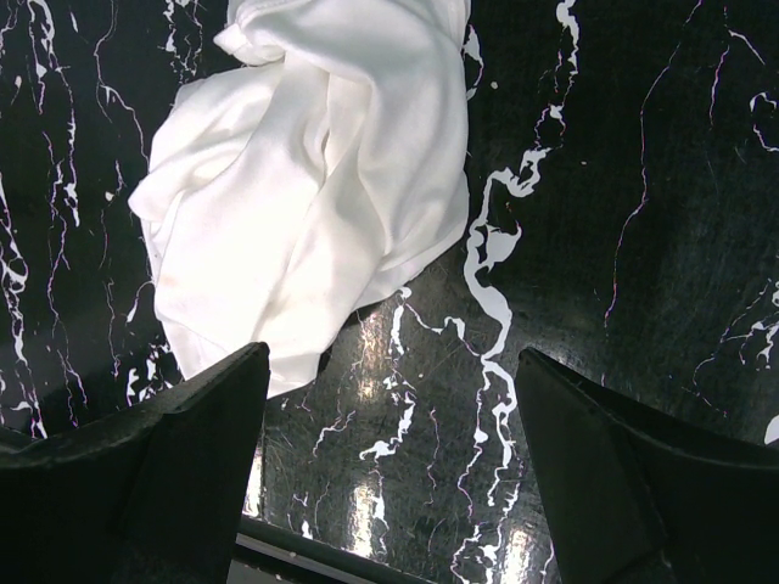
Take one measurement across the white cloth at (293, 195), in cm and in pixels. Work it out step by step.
Physical size: about 14.9 cm
Opposite edges: (133, 194), (466, 198)
Apparent size = sqrt((466 - 133)^2 + (198 - 194)^2) = 333 px
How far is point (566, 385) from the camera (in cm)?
10.7
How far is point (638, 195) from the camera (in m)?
0.194
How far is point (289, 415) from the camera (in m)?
0.279
